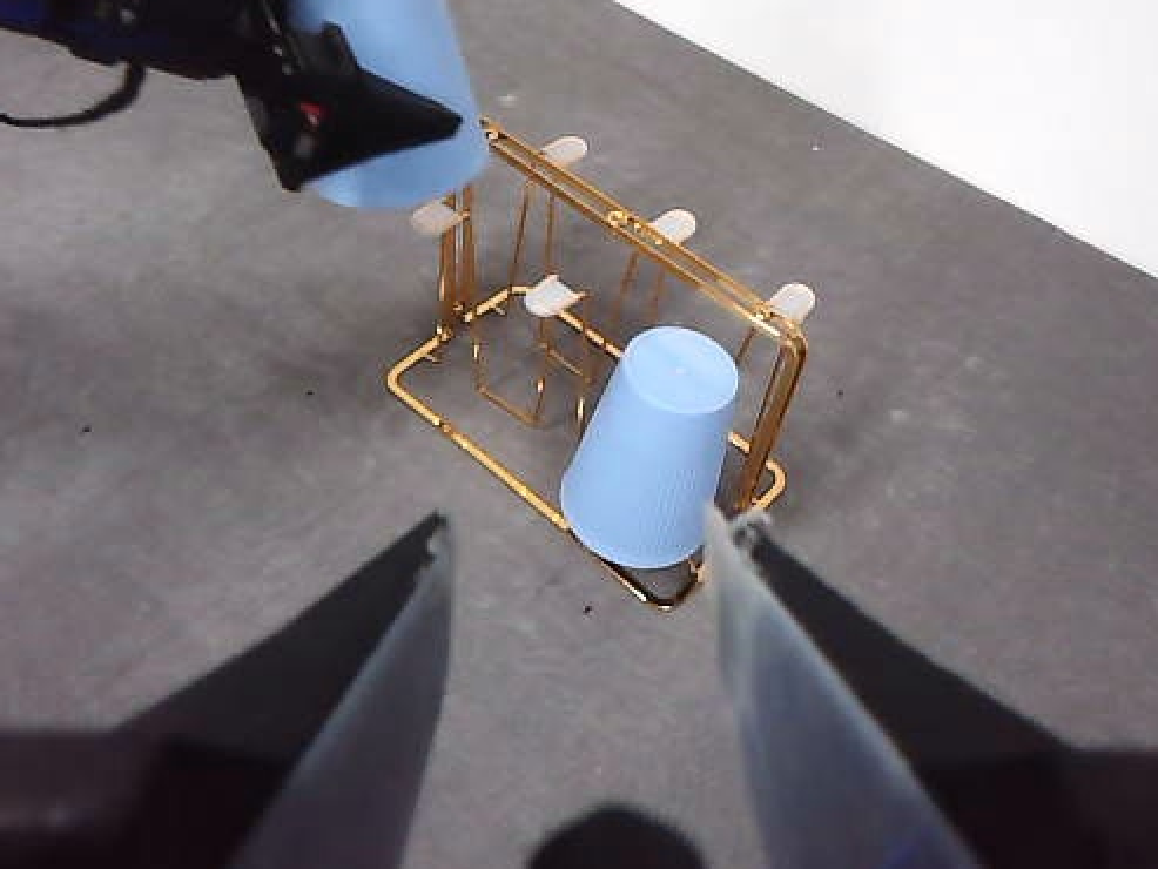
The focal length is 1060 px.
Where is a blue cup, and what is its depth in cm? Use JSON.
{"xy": [642, 477], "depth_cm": 49.8}
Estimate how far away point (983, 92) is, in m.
0.832
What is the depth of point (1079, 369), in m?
0.740
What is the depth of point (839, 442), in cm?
66.6
